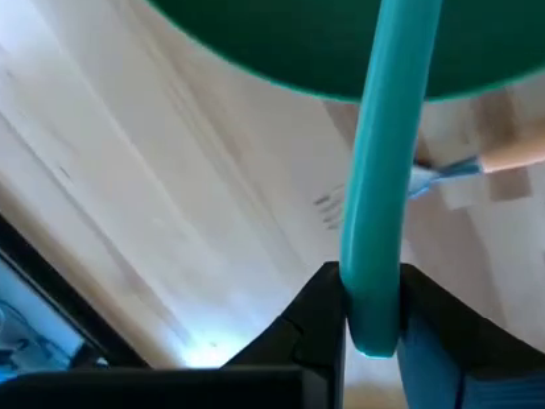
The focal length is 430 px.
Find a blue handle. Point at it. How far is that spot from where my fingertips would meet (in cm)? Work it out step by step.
Where the fingertips would meet: at (376, 285), depth ~ 11.0 cm
Blue handle: at (411, 3), depth ~ 7.7 cm
Forward = object depth - fingertip depth = 7.7 - 11.0 = -3.3 cm
Right of the fingertips ~ 0.3 cm
Down from the fingertips ~ -5.7 cm
Straight-line distance = sqrt(forward**2 + right**2 + down**2) = sqrt((-3.3)**2 + 0.3**2 + (-5.7)**2) = 6.6 cm
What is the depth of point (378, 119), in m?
0.08
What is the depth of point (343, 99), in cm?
17.8
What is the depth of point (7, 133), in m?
0.30
